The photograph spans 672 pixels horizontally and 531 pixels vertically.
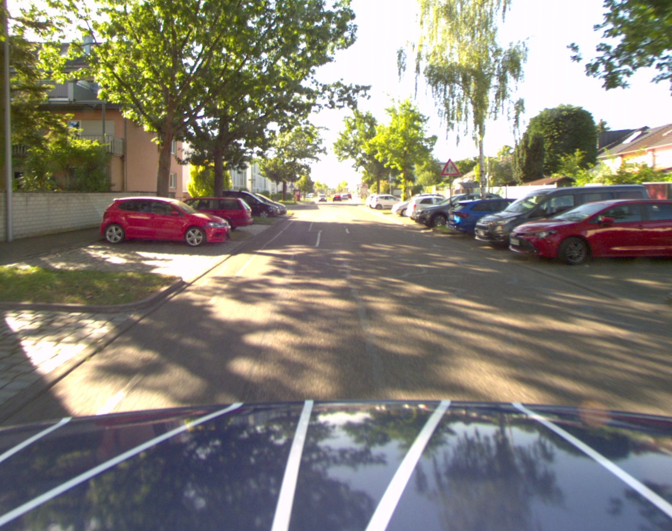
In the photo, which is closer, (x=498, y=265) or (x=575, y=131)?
(x=498, y=265)

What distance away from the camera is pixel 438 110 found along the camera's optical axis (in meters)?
15.0

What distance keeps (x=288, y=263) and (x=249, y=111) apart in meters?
17.2

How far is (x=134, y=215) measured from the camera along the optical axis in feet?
38.2

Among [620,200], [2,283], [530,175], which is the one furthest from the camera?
[530,175]

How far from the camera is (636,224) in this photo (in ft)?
31.2

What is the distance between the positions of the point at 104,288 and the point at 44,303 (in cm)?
99

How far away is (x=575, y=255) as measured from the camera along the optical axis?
9409 millimetres

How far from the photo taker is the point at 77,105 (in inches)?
797

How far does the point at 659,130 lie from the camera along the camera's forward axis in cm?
4184

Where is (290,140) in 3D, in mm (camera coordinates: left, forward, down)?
(7394, 61803, -19972)

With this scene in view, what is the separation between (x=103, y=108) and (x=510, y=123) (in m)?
20.5

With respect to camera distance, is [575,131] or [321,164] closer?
[575,131]

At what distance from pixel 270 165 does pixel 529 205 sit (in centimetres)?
4796

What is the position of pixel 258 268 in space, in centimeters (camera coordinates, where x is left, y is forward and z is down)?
(179, 933, 5)

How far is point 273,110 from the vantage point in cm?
2145

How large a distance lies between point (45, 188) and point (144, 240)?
440 centimetres

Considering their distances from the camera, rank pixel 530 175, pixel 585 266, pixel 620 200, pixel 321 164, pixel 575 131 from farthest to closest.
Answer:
pixel 321 164 > pixel 575 131 > pixel 530 175 > pixel 620 200 > pixel 585 266

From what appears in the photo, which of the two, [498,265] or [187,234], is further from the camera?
[187,234]

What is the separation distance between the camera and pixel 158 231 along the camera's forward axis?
1170cm

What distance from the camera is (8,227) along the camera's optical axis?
34.8 ft

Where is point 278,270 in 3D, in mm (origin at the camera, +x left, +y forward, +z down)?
(1317, 9167, 73)

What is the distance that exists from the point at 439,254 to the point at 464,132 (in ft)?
28.9
